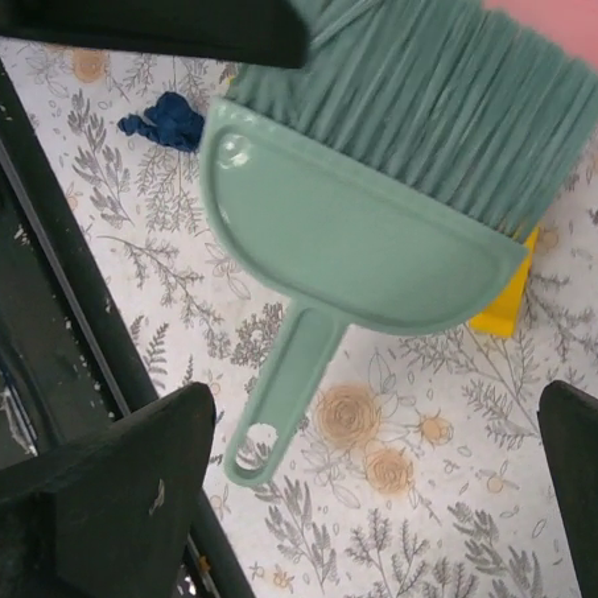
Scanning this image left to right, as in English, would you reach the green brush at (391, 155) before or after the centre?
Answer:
after
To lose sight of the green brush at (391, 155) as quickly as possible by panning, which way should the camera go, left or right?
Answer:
left
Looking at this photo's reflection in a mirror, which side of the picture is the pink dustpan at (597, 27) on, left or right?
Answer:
left
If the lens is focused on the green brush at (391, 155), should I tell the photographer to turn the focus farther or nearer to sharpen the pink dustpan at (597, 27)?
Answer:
farther
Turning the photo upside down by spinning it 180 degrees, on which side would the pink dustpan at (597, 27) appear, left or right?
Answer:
left
